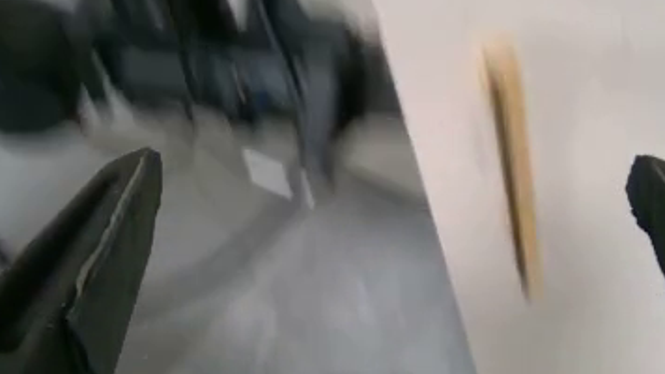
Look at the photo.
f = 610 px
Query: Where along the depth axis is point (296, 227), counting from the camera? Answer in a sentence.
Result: In camera coordinates, point (296, 227) has a depth of 109.5 cm.
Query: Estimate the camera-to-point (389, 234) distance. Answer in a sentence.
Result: Seen from the camera, point (389, 234) lies at a depth of 102.3 cm.
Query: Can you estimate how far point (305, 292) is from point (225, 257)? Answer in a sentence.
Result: From point (225, 257) to point (305, 292) it is 14.6 cm.
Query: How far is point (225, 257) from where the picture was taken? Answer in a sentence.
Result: Point (225, 257) lies at roughly 102.2 cm from the camera.
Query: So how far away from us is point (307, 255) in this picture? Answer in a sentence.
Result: The z-distance from the camera to point (307, 255) is 105.4 cm.
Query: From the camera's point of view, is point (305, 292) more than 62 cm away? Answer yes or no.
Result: yes
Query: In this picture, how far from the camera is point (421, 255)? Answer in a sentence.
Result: Point (421, 255) lies at roughly 97.8 cm from the camera.
